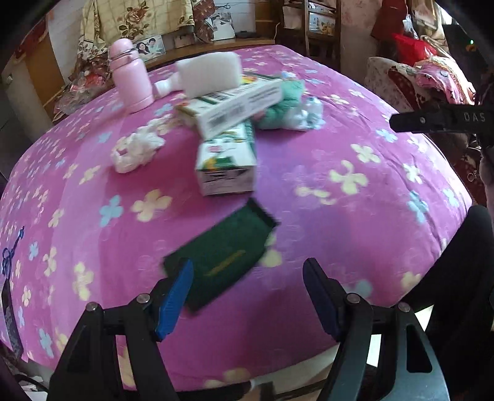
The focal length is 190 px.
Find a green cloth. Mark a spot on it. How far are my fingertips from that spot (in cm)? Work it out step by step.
Where the fingertips would meet: at (246, 261), depth ≈ 13.1 cm
Green cloth: at (228, 250), depth ≈ 13.9 cm
Ahead = object depth - fingertip depth = 13.9 - 13.1 = 0.8 cm
Right of the fingertips ≈ -1.3 cm
Down from the fingertips ≈ -0.6 cm
Straight-line distance = sqrt(ahead^2 + right^2 + down^2) = sqrt(0.8^2 + (-1.3)^2 + (-0.6)^2) = 1.6 cm
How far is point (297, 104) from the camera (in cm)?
19.7
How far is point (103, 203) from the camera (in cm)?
18.1
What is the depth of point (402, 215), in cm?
15.2
